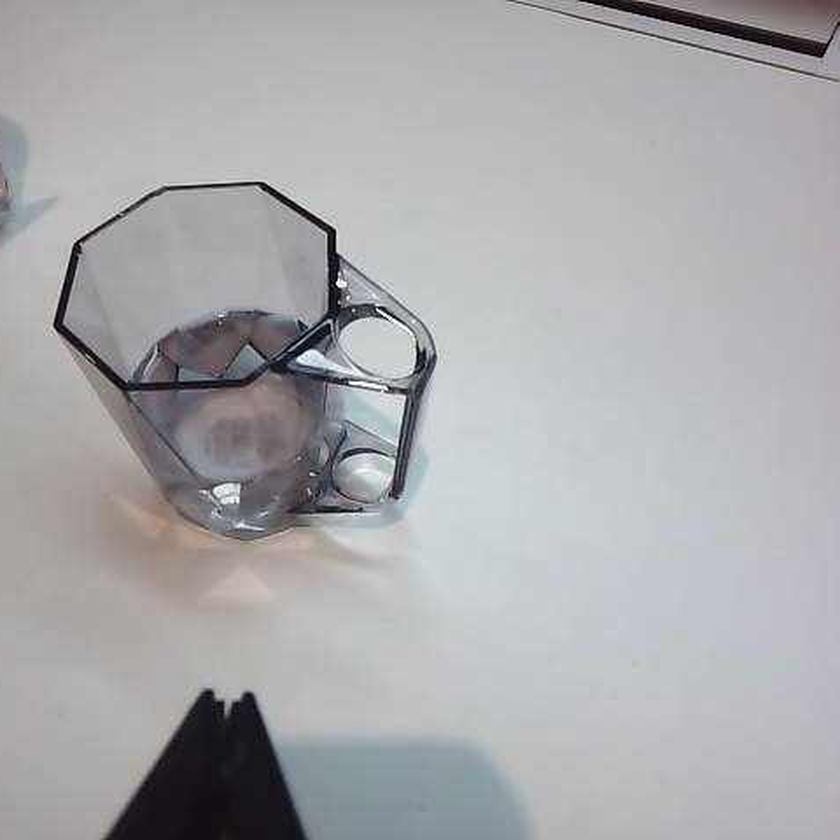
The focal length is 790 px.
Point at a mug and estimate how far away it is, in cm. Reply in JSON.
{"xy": [212, 305], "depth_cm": 27.3}
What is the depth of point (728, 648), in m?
0.251
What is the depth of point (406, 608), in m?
0.266
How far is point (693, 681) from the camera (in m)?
0.247
